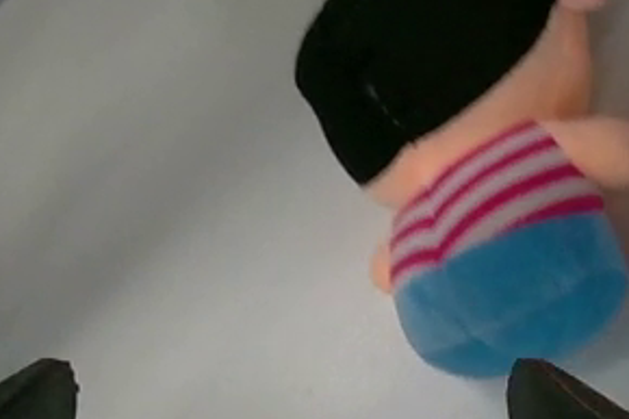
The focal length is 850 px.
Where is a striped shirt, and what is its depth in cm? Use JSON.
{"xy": [517, 179], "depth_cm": 28.6}
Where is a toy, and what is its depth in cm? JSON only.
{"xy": [445, 59], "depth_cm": 29.6}
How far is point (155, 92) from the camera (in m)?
0.502
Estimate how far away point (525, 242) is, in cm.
27.8
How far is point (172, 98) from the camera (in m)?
0.492
